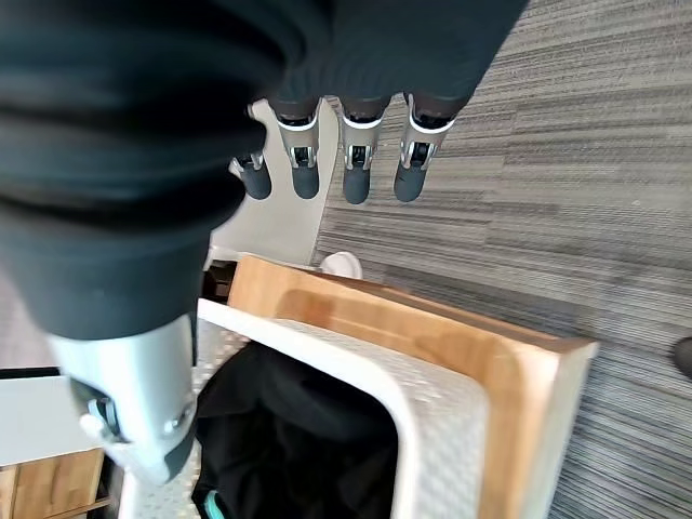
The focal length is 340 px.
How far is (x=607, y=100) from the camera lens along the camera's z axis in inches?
21.67

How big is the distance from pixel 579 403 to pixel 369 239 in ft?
1.623

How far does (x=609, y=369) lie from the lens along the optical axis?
0.504 m

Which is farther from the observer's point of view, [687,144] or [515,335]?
[687,144]

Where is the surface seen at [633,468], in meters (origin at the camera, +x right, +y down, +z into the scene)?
(0.425, 0.274, 0.473)

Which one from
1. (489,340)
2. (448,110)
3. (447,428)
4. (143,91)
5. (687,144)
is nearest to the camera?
(143,91)

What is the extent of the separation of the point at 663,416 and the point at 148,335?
65.7cm

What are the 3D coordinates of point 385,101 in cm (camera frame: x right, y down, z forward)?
(2.0, -6.3, 12.4)

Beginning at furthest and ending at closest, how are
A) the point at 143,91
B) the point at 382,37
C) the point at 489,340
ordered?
the point at 489,340 → the point at 382,37 → the point at 143,91

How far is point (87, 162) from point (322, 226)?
2.880ft

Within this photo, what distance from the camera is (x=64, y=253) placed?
0.154ft

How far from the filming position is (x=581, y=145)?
565mm

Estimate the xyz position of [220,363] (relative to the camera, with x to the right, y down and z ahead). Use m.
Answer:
(-0.105, 0.084, 0.320)

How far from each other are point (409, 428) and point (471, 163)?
643 mm

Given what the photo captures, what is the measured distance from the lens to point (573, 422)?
52.4cm

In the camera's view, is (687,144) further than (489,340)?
Yes

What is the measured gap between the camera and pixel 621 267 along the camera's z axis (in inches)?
20.19

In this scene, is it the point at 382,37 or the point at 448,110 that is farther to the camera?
the point at 448,110

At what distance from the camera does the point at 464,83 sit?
0.281 ft

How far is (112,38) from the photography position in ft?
0.119

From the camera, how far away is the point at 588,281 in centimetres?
53.5

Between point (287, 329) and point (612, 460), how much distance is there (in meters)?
0.574

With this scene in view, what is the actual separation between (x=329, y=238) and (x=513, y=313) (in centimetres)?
46.7
